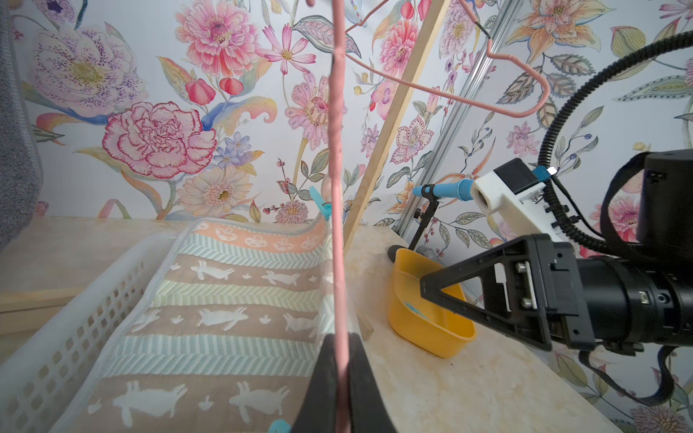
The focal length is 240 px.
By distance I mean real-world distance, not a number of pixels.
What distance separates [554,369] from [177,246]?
849 mm

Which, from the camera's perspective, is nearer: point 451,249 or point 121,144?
point 121,144

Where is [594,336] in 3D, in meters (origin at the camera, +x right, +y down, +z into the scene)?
(0.154, 0.072, 0.149)

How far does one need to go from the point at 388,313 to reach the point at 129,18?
0.601 metres

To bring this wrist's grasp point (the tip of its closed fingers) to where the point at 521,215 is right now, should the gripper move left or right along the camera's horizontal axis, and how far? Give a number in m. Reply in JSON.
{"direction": "right", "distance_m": 0.149}

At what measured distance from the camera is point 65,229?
0.380 meters

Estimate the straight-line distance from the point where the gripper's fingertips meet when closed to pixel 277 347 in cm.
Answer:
17.3

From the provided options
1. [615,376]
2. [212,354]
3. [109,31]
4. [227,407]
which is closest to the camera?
[227,407]

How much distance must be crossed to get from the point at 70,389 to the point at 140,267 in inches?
4.17

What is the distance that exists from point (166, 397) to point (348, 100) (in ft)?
1.882

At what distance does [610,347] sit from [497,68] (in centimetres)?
80.7

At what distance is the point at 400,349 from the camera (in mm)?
429

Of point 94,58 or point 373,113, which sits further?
point 373,113

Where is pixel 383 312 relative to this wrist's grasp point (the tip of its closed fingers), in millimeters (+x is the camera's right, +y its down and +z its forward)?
(82, 142, 398)

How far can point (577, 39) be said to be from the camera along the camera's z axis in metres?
0.600

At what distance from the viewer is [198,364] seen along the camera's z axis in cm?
20.5

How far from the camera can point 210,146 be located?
46.8 centimetres

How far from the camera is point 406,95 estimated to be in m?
0.373

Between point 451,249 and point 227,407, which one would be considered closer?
point 227,407

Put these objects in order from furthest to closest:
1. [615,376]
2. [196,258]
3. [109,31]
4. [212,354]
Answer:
[615,376], [109,31], [196,258], [212,354]

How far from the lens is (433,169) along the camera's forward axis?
34.25 inches

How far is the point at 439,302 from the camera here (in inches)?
7.04

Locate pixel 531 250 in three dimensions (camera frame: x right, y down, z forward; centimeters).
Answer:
(11.8, 2.3, 15.2)

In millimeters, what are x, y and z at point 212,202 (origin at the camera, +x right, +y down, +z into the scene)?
(-281, -17, 522)

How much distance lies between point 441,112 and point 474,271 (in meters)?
0.738

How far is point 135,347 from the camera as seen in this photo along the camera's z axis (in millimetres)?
203

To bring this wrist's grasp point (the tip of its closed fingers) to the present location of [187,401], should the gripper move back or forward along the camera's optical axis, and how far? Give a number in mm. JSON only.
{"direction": "forward", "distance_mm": 91}
